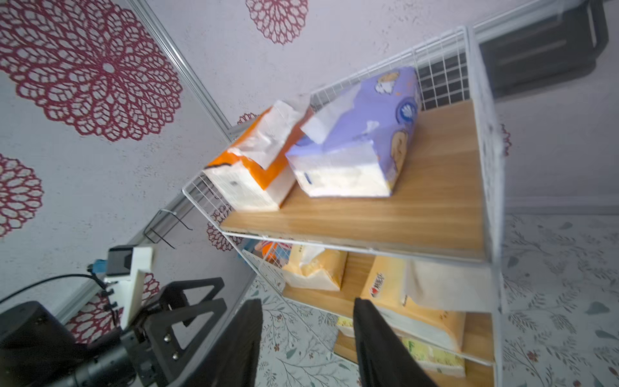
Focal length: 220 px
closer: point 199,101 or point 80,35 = point 80,35
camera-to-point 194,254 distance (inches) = 29.7
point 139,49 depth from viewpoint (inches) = 25.8
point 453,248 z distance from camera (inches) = 5.2
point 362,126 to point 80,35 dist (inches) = 31.5
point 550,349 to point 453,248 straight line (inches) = 17.4
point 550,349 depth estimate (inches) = 14.1
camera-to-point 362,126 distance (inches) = 7.3
